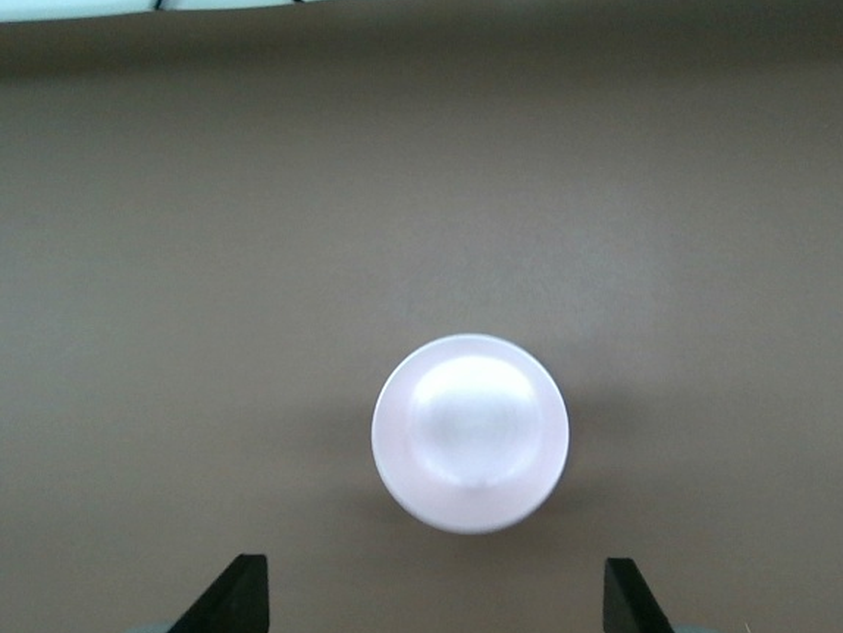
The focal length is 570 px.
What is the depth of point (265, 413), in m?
0.398
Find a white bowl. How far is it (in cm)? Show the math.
Location: (472, 419)
Endpoints: (469, 335), (469, 532)
Size in the image = 532 − 335 = 197 px
Real size ≈ 12.4 cm
Depth = focal length × real size ÷ size in the image = 570 × 12.4 ÷ 197 = 35.9 cm
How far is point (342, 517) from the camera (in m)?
0.395
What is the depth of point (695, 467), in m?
0.380
